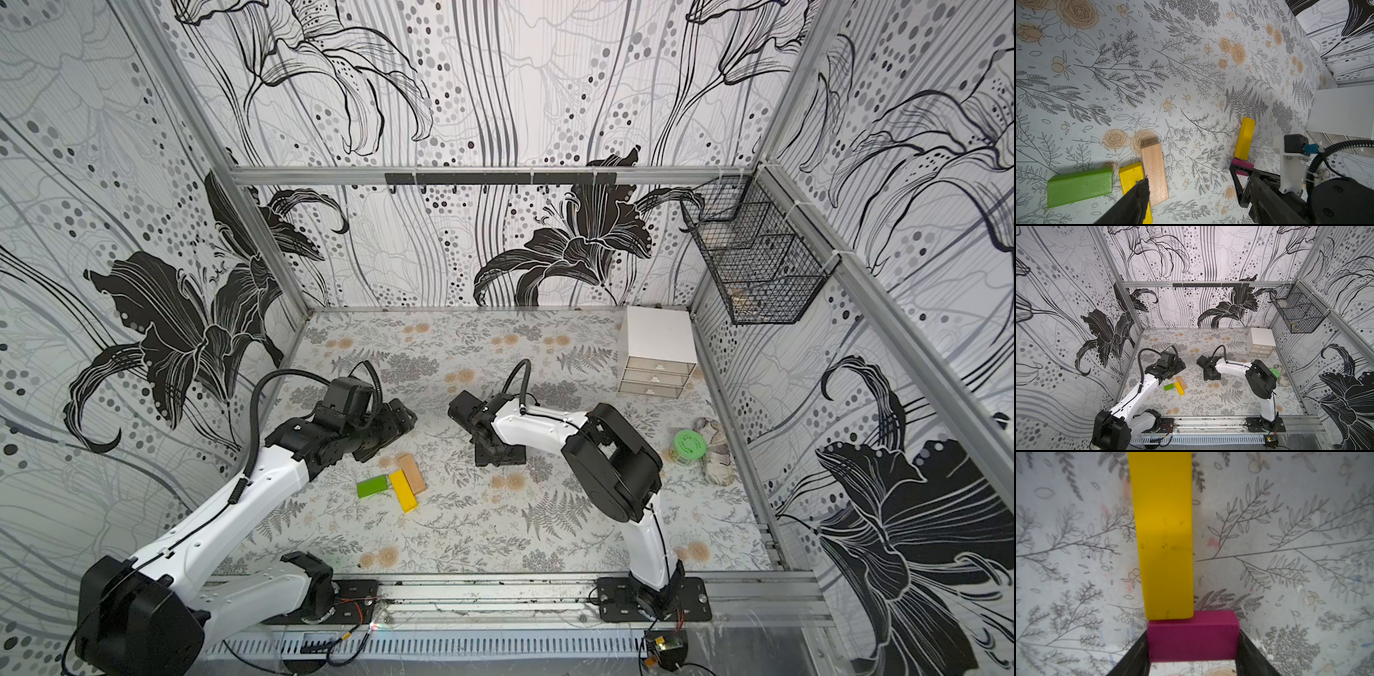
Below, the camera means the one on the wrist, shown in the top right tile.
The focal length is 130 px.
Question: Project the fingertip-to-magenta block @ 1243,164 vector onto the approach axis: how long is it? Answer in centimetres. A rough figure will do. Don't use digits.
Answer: fourteen centimetres

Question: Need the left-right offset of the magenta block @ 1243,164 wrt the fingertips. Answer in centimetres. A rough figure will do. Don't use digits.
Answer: right: eleven centimetres

